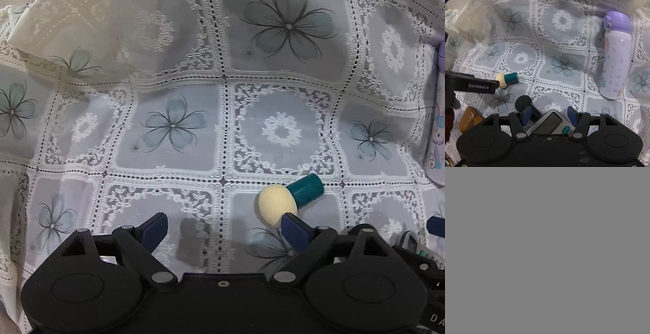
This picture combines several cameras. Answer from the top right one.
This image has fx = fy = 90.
For the log: distance between the grey calculator at column 549, row 125 and the surface at column 578, row 4? Round it. Answer in a sentence.
=> The real-world distance between the grey calculator at column 549, row 125 and the surface at column 578, row 4 is approximately 24 cm.
Tell me how far into the scene the black sponge applicator at column 523, row 103 sits, measured from the camera. Round it. Answer in a sentence.
=> The distance between the lens and the black sponge applicator at column 523, row 103 is 18 cm.
Depth to the grey calculator at column 549, row 125, please. Round it. Answer in a sentence.
=> The grey calculator at column 549, row 125 is at a depth of 16 cm.
what depth is the lilac bottle at column 616, row 56 at
Round it. Answer in a sentence.
=> The camera is separated from the lilac bottle at column 616, row 56 by 15 cm.
does the surface at column 501, row 138 sit further than 3 cm away from the lens
Yes or no?
=> Yes
dist the surface at column 517, row 82 to the lilac bottle at column 616, row 56? Round it. Answer in a sentence.
=> The Euclidean distance from the surface at column 517, row 82 to the lilac bottle at column 616, row 56 measures 22 cm.
Distance of the surface at column 484, row 44 relative to the black sponge applicator at column 523, row 103? Round it. Answer in a sentence.
=> The surface at column 484, row 44 lies at a distance from the black sponge applicator at column 523, row 103 of about 31 cm.
What's the distance from my viewpoint to the surface at column 575, row 70? Round it. Answer in a sentence.
=> From the viewpoint of this photo, the surface at column 575, row 70 is 25 cm away.
